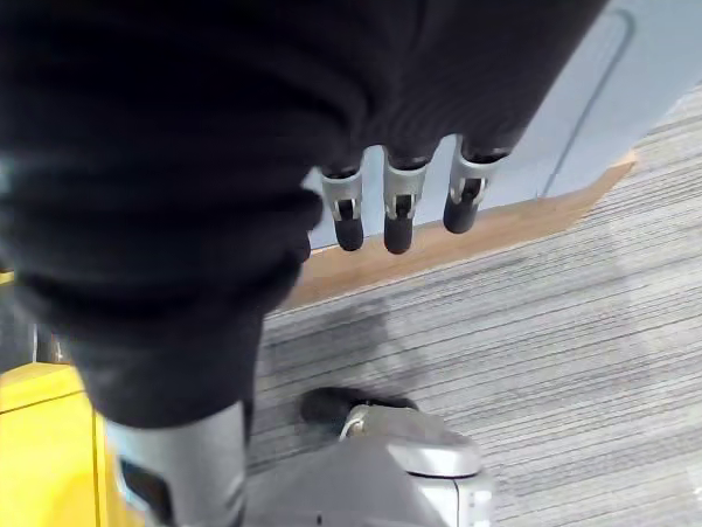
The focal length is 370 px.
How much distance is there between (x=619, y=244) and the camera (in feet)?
1.805

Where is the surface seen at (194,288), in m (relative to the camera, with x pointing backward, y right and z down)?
(-0.061, -0.026, 0.004)

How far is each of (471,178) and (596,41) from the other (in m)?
0.113

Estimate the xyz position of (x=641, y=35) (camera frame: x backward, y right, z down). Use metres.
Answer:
(-0.199, 0.147, -0.115)

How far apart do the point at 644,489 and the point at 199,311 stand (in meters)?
0.635

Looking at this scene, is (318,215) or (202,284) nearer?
(202,284)

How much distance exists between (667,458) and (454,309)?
1.054 feet

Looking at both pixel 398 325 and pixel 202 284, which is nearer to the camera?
pixel 202 284

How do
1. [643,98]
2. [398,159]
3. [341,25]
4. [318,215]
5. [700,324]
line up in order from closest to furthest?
[341,25] < [318,215] < [398,159] < [643,98] < [700,324]

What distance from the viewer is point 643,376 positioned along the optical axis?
505 millimetres

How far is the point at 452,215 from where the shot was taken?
0.203m

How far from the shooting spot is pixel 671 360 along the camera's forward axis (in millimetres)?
507

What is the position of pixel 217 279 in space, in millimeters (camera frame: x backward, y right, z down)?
(-63, -23, 3)

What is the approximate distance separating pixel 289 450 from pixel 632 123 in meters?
0.532

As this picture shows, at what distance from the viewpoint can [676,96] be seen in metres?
0.265

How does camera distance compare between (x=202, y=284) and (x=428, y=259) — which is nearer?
(x=202, y=284)

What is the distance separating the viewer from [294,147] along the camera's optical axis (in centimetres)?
6.9

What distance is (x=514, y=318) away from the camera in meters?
0.536

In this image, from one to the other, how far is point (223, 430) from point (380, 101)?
7.8 cm

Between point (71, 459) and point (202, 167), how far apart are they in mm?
466

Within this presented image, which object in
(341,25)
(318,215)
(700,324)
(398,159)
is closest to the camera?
(341,25)

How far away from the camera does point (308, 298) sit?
555 mm

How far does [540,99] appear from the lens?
4.17 inches
